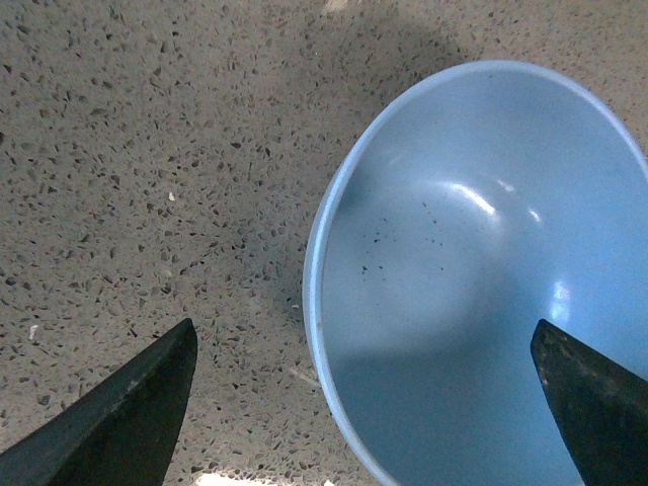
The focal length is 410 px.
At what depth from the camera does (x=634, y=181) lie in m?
0.144

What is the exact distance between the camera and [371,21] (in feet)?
0.567

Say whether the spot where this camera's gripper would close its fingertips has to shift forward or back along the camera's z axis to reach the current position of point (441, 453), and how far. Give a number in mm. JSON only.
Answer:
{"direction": "forward", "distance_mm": 28}

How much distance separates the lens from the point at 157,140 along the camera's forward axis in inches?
5.53

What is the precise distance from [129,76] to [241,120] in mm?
40

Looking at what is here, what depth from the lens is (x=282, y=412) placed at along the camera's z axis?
0.503 ft

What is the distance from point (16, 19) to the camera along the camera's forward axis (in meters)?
0.127

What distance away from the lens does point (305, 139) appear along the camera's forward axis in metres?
0.160

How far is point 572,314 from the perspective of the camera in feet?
0.551

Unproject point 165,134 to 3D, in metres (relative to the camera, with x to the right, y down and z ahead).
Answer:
(-0.056, -0.040, 0.142)

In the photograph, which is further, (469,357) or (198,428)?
(469,357)

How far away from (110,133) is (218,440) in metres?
0.114

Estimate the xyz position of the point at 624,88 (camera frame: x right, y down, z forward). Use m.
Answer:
(0.172, -0.092, 0.229)

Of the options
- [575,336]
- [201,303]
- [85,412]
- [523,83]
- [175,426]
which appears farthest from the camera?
[575,336]

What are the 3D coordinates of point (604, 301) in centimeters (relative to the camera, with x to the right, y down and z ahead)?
(11.3, 2.1, 16.0)

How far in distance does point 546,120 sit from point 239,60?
11.4 centimetres

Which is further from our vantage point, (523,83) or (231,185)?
(231,185)

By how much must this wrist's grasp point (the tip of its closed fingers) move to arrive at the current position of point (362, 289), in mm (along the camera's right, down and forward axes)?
(7, -6, 58)

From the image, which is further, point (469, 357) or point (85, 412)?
point (469, 357)

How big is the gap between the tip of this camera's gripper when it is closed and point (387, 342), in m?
0.063

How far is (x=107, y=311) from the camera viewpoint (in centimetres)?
13.3

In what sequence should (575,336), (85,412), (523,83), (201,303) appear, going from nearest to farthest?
(85,412), (523,83), (201,303), (575,336)

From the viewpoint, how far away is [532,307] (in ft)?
0.581

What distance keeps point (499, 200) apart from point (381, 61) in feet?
0.262

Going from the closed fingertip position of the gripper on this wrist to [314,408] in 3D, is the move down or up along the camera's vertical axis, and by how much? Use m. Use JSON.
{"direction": "down", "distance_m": 0.041}

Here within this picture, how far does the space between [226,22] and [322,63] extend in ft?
0.130

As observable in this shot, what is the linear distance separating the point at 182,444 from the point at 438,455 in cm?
8.7
